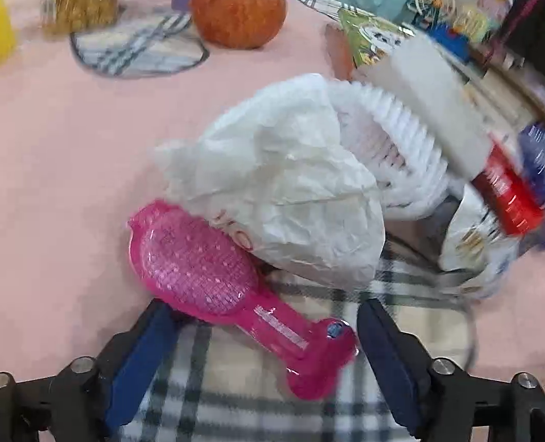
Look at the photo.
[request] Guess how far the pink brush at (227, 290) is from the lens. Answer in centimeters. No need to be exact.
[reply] about 11 centimeters
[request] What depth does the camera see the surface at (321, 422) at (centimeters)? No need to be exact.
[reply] about 10 centimeters
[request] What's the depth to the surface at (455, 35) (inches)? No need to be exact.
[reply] about 49 inches
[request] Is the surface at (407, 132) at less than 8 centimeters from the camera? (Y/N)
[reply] N
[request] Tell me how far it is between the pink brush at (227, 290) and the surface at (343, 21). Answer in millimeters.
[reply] about 344 millimeters
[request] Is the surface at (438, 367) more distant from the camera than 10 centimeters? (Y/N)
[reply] N
